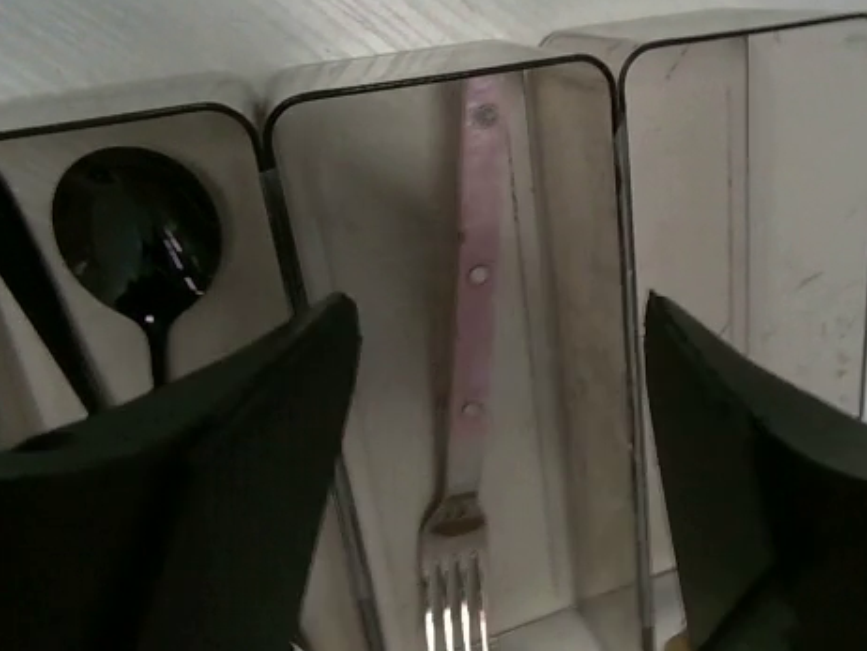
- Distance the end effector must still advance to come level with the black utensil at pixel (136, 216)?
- 0.037 metres
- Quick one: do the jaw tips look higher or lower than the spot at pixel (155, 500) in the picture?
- higher
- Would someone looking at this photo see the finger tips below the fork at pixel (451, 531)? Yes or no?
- no
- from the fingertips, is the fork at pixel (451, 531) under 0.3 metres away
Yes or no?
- yes
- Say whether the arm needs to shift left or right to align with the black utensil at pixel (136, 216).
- left
